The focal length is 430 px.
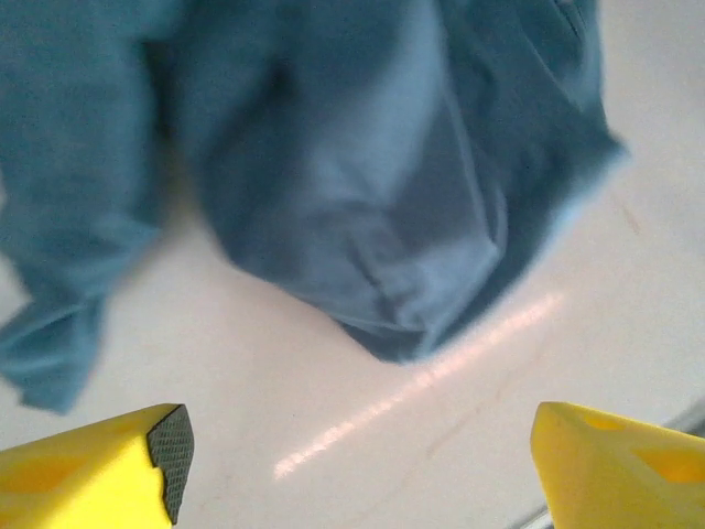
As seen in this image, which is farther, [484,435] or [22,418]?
[484,435]

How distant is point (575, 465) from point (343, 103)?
12.4 cm

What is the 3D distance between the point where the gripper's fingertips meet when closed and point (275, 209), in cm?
8.8

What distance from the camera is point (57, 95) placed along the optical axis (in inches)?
5.62

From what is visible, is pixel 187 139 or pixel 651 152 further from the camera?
pixel 651 152

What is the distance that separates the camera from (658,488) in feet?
0.191

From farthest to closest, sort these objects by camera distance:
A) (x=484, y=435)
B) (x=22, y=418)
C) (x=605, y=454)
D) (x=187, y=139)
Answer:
1. (x=484, y=435)
2. (x=22, y=418)
3. (x=187, y=139)
4. (x=605, y=454)

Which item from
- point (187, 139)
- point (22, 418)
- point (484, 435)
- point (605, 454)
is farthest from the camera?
point (484, 435)

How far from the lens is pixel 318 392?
22.1 centimetres

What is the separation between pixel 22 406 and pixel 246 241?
0.465ft

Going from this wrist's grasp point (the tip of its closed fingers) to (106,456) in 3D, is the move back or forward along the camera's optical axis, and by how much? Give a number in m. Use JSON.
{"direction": "back", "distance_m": 0.025}

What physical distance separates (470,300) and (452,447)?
8.5cm

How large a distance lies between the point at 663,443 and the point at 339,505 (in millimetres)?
194

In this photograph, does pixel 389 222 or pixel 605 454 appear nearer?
pixel 605 454

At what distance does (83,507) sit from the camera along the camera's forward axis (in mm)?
60

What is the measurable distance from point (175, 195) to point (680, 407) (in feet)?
1.000

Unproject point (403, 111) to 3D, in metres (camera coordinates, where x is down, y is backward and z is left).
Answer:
(-0.057, -0.164, -0.019)

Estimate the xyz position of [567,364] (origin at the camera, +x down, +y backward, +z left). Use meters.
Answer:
(0.056, -0.241, -0.120)

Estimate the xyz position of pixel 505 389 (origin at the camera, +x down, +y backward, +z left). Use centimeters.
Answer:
(6.9, -23.6, -8.3)

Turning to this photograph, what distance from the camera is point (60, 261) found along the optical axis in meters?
0.174

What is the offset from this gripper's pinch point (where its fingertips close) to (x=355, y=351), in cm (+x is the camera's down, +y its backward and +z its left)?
(1.0, -12.9, 0.0)

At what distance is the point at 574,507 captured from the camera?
0.078 meters

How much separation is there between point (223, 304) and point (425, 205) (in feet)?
0.356

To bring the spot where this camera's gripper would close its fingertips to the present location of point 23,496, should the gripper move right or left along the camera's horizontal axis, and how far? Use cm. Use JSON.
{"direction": "left", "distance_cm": 4.7}

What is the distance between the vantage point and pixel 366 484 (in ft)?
0.750

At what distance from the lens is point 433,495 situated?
23.5 cm

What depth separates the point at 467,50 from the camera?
212 millimetres
